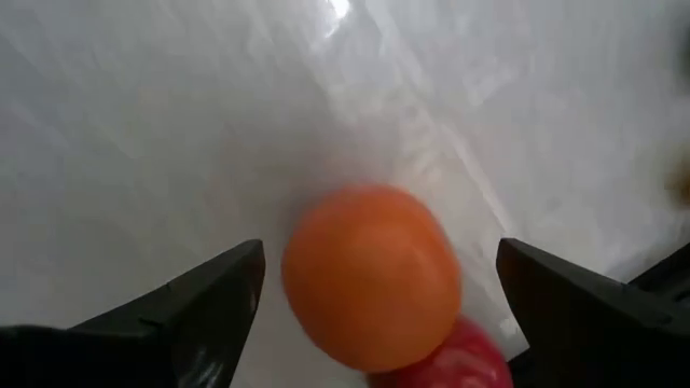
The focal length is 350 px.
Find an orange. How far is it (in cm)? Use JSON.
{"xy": [371, 277], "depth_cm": 13.2}
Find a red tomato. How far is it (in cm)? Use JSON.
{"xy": [458, 361], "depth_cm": 18.0}
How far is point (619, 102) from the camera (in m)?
0.203
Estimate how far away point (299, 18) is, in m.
0.164
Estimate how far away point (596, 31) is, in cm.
18.9
